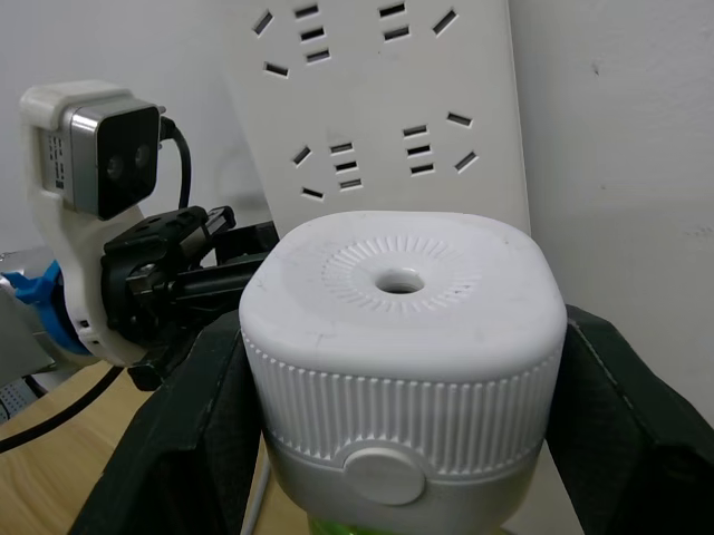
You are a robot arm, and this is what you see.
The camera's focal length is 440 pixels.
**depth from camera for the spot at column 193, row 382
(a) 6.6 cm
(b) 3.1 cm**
a

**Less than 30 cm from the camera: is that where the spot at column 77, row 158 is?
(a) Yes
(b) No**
a

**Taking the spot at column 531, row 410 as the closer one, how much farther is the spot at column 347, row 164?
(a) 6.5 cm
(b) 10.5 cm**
a

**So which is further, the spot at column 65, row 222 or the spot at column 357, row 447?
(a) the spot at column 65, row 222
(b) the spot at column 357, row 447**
a

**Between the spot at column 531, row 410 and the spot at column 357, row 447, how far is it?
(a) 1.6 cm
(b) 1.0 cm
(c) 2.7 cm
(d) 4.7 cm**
c

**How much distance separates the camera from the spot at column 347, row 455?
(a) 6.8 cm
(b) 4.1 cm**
a

